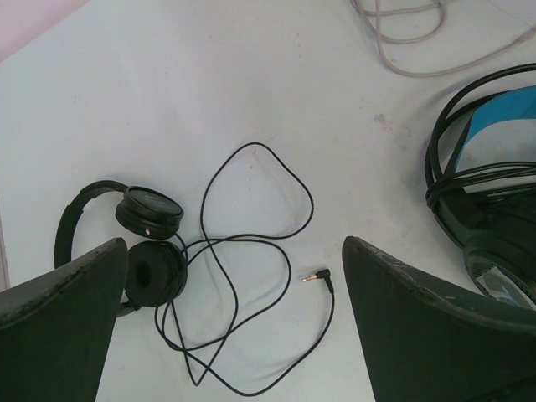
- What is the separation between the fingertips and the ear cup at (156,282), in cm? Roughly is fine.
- 24 centimetres.
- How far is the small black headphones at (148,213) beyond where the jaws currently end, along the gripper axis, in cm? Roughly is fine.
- 14 centimetres.
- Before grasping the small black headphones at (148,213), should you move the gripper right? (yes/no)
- No.
